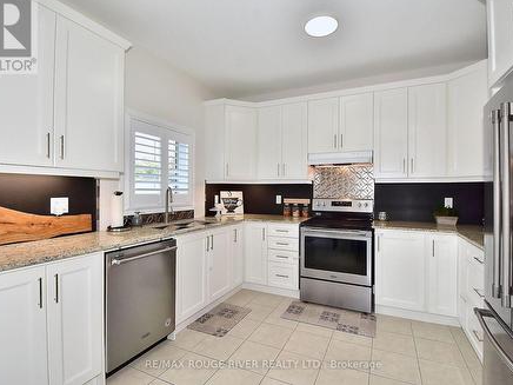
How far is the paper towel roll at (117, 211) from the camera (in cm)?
223.0
